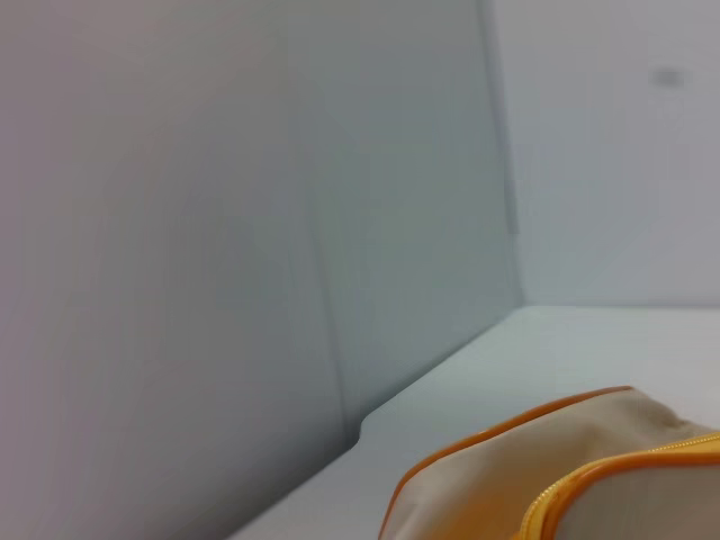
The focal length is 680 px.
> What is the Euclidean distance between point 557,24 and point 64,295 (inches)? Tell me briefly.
My estimate is 25.9 inches.
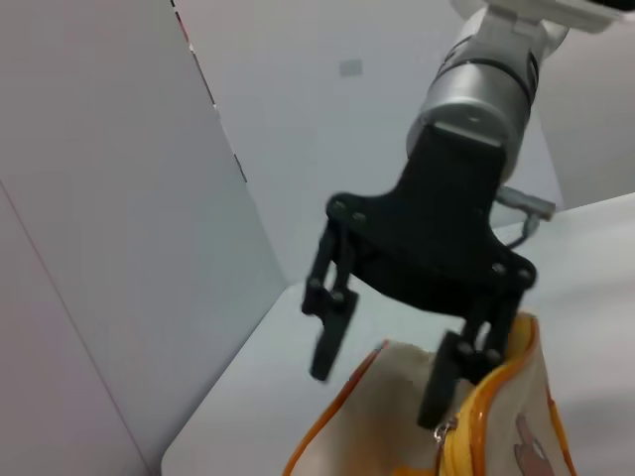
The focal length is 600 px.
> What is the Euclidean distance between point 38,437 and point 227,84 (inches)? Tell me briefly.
My estimate is 20.8 inches.
